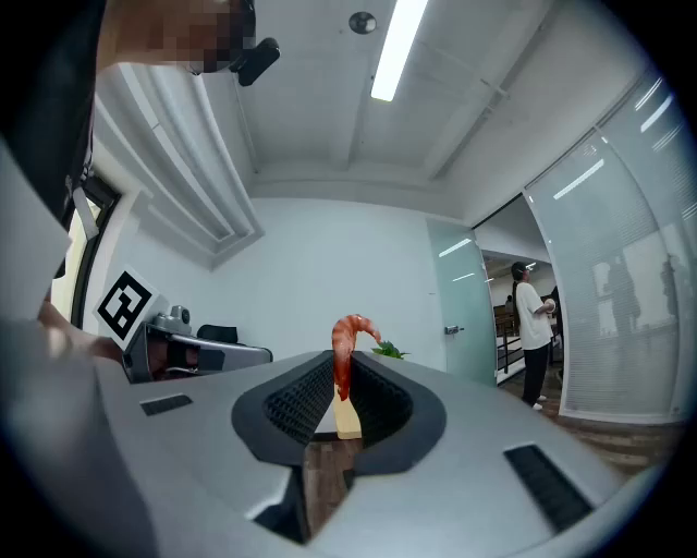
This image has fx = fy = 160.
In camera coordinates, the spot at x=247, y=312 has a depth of 135.0 centimetres.
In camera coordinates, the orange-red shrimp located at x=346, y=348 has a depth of 10.9 centimetres.
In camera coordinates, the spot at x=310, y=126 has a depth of 163.5 centimetres.
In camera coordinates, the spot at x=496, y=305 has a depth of 197.5 centimetres.
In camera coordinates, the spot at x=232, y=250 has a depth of 149.4 centimetres.
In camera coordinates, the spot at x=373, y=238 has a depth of 177.1 centimetres.
